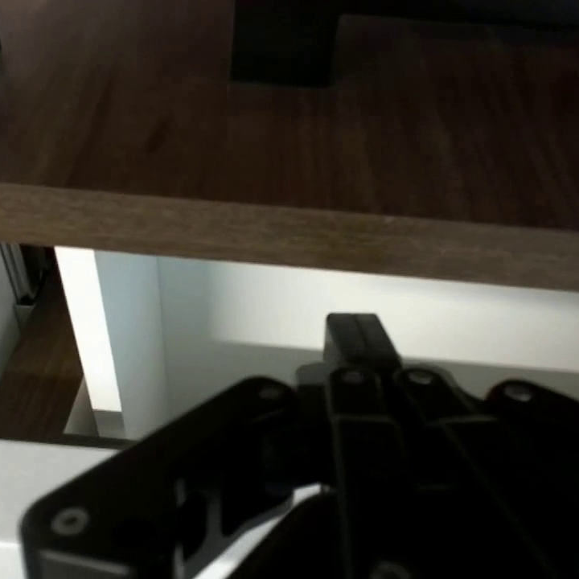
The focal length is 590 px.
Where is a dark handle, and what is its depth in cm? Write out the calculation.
Position in the image: (285, 45)
Opposite edges: (233, 38), (335, 45)
Size in the image = sqrt((335 - 233)**2 + (45 - 38)**2) = 102 px
True size ~ 3.3 cm
Distance from the camera = focal length * true size / size in the image = 590 * 3.3 / 102 = 19.1 cm
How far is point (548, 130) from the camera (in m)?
0.184
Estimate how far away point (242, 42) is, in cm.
19.2
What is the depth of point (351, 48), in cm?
22.0
